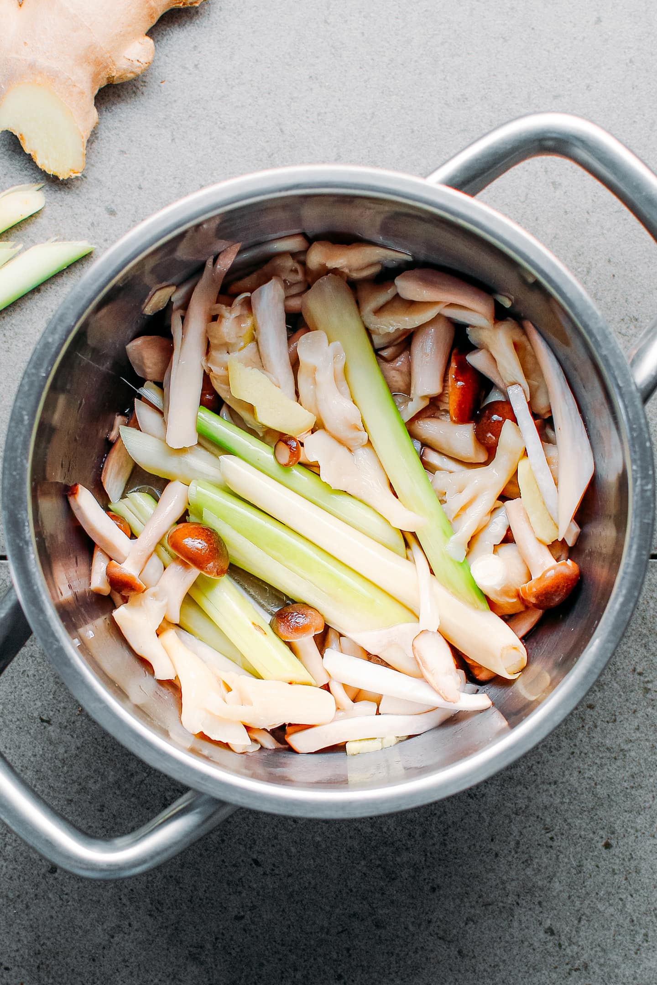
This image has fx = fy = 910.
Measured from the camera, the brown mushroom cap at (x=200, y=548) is 29.2 centimeters away.
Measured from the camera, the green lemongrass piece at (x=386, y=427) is 30.5 centimeters away.
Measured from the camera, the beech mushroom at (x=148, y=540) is 30.1 centimeters away.
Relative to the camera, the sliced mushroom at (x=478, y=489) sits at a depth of 30.5 centimeters.
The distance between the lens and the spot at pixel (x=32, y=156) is 34.4 centimeters.
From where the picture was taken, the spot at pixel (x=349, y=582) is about 30.3 centimeters away.
